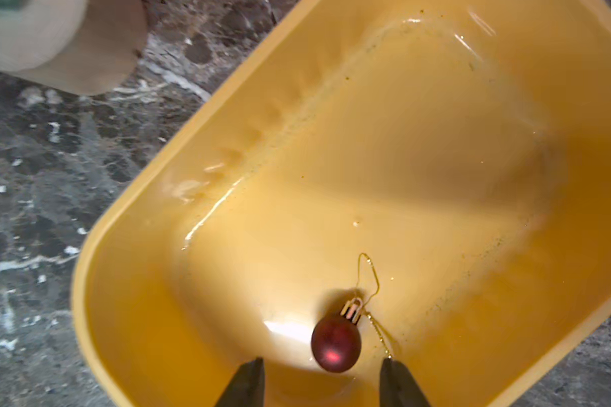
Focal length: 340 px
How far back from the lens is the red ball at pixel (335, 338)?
Maybe 17.9 centimetres.
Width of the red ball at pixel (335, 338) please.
Looks like 2.7 centimetres.
